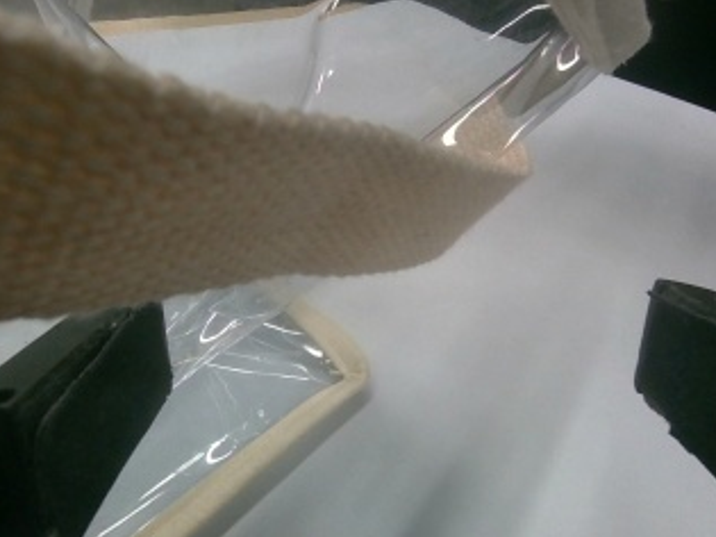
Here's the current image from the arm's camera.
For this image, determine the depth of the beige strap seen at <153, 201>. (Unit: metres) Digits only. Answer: 0.04
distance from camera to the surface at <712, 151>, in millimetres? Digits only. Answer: 431
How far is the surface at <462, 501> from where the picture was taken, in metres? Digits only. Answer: 0.16
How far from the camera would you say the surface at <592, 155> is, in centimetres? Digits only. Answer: 38
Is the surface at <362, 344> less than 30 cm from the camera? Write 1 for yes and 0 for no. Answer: 1
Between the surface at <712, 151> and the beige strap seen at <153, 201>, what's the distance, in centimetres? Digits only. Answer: 52
